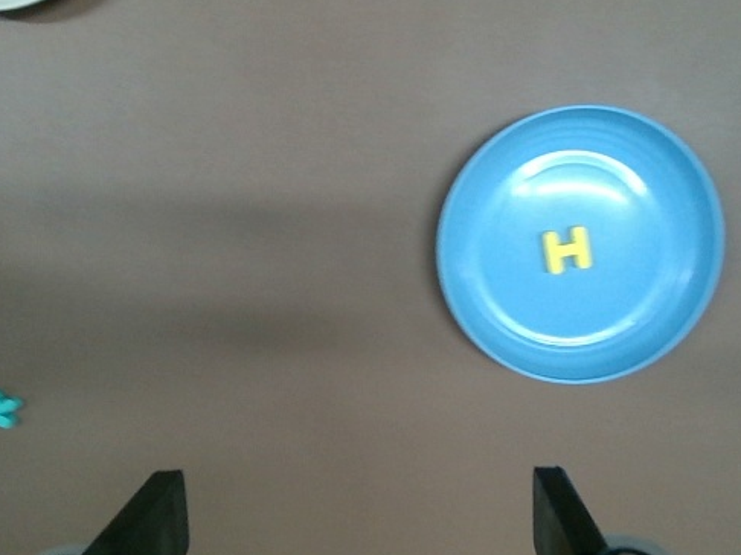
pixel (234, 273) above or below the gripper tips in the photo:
above
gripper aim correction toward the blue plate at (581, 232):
right 14.5 cm; up 5.0 cm
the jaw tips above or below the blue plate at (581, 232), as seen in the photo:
below
